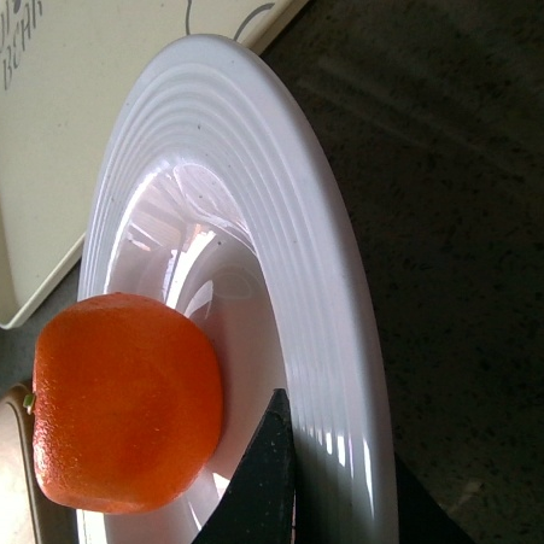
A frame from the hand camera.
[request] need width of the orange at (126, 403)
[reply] About 5.8 cm, judging by the image.
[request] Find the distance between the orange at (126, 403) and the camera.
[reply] Its depth is about 14.1 cm.
